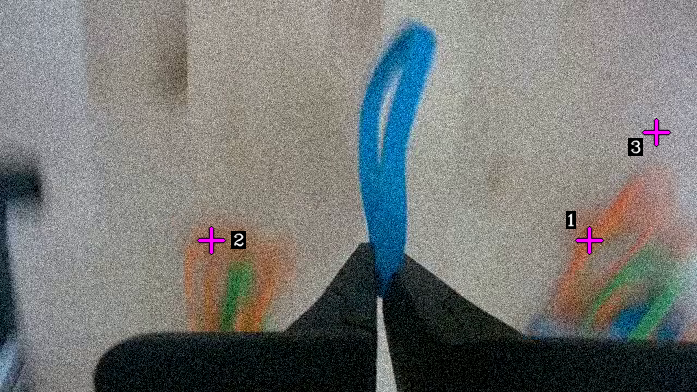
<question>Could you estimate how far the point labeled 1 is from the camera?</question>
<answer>208 mm</answer>
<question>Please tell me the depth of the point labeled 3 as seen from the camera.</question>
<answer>197 mm</answer>
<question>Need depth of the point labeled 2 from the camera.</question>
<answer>189 mm</answer>
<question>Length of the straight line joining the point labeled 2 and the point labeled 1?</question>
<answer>218 mm</answer>
